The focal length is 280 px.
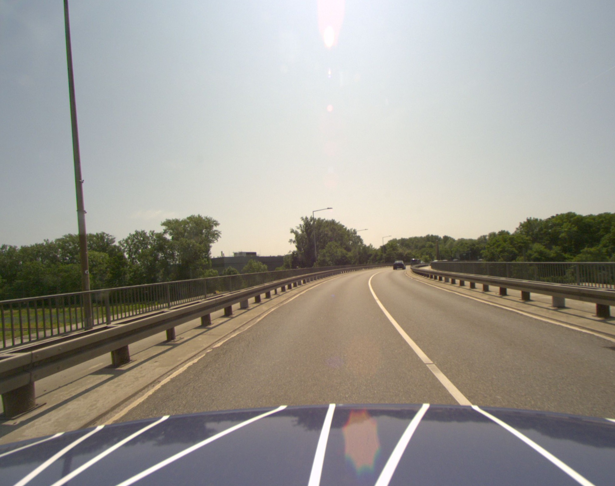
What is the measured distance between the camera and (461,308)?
8950 millimetres

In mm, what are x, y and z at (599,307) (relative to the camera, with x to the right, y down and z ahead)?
(6138, 1329, 5172)

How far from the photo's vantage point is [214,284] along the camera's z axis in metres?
13.4

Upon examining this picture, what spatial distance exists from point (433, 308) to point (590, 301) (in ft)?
13.3

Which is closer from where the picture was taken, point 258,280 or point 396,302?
point 396,302

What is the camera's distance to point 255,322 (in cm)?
800

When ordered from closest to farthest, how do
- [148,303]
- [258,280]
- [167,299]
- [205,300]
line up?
[148,303] → [167,299] → [205,300] → [258,280]

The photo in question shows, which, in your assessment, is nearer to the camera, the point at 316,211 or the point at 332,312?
the point at 332,312

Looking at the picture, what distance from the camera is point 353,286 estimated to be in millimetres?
17931

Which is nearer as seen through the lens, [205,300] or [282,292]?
[205,300]

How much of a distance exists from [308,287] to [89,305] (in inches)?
475

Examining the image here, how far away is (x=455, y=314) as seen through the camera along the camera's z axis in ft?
25.7

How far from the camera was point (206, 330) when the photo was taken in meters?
6.79

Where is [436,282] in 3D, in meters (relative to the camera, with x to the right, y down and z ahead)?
(8.59, 2.57, 17.50)

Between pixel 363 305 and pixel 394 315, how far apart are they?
2.24 m

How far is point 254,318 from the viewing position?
843 cm

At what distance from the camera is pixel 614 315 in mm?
5937

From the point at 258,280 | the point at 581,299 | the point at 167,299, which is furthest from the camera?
the point at 258,280

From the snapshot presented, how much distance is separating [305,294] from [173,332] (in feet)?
32.5

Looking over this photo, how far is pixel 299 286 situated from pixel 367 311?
999 centimetres

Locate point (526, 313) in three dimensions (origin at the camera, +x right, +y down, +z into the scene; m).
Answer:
(6.18, 1.98, 7.13)

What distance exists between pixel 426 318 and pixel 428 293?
19.6ft

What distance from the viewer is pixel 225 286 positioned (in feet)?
46.9
